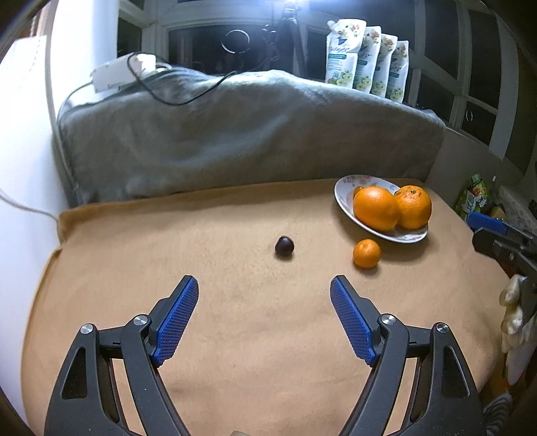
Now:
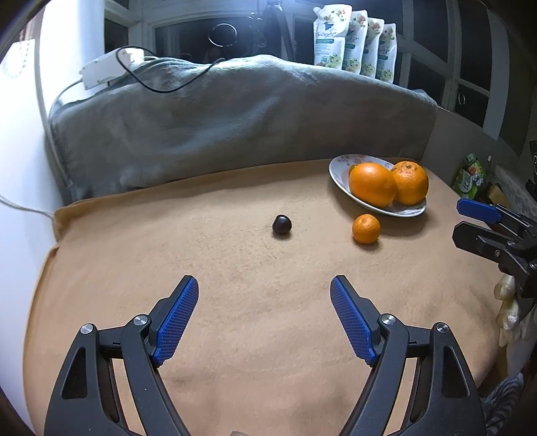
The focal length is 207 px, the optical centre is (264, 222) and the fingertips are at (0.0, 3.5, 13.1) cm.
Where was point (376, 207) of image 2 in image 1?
[378, 232]
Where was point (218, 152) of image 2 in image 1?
[225, 168]
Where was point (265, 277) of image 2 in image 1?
[265, 298]
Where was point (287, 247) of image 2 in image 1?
[288, 269]
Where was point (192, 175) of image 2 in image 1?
[197, 188]
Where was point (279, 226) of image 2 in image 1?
[281, 247]
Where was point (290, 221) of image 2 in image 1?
[292, 242]
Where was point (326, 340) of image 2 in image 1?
[319, 362]
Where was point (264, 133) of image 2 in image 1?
[272, 152]
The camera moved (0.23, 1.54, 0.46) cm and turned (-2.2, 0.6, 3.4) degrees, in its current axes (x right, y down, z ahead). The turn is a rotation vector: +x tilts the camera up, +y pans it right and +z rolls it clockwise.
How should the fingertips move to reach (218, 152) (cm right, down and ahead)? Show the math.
Same point in image 1: (225, 168)
Lens distortion: too large to triangulate
Depth by eye ~ 28.7 cm
Right of the camera ~ -6.8 cm
Down from the camera ~ -10.4 cm
Offset = (right, down, depth) - fingertips = (-6.8, -10.4, 28.7) - (0.0, 3.5, 13.1) = (-6.8, -13.9, 15.6) cm
Between the fingers? no
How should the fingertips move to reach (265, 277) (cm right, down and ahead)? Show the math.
Same point in image 1: (265, 298)
Lens distortion: too large to triangulate
Depth by eye ~ 20.6 cm
Right of the camera = (x - centre x) * depth / focal length = (265 - 264) * 20.6 / 207 = 0.1 cm
Down from the camera = (y - centre y) * depth / focal length = (277 - 222) * 20.6 / 207 = 5.5 cm
Offset = (right, down, depth) - fingertips = (0.1, 5.5, 20.6) - (0.0, 3.5, 13.1) = (0.1, 2.0, 7.5) cm
Between the fingers? no
